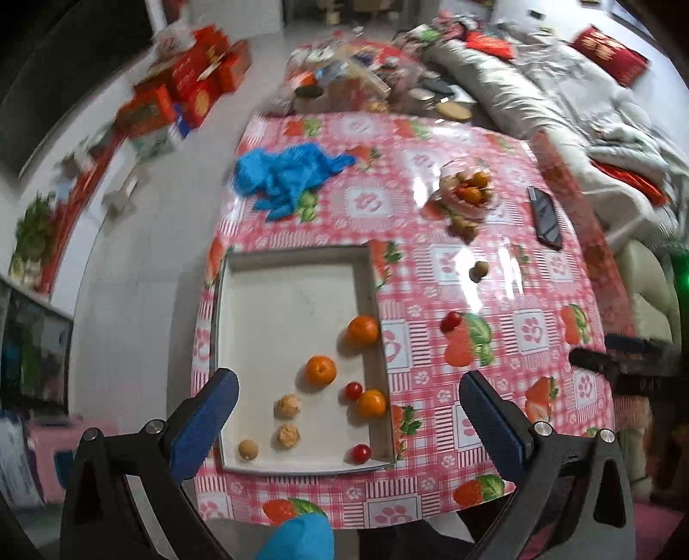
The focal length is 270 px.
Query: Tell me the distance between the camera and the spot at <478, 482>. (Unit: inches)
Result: 10.4 inches
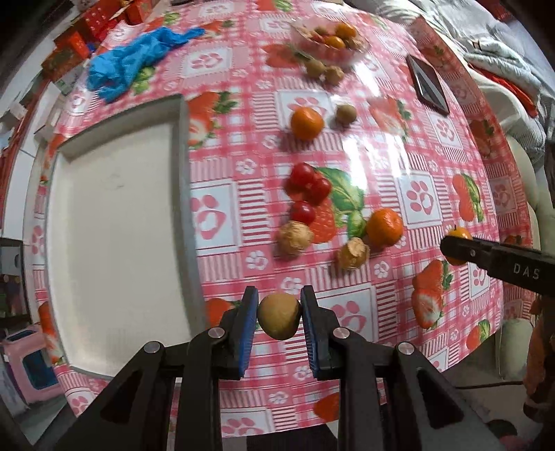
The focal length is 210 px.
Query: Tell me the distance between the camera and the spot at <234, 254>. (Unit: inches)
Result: 7.7 inches
